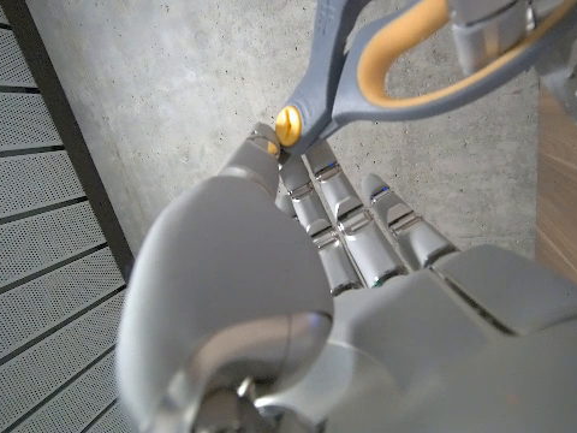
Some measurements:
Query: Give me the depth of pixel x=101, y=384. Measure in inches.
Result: ~45.3 inches
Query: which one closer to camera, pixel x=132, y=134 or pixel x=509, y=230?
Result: pixel x=509, y=230
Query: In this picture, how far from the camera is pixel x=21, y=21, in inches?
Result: ~42.7 inches
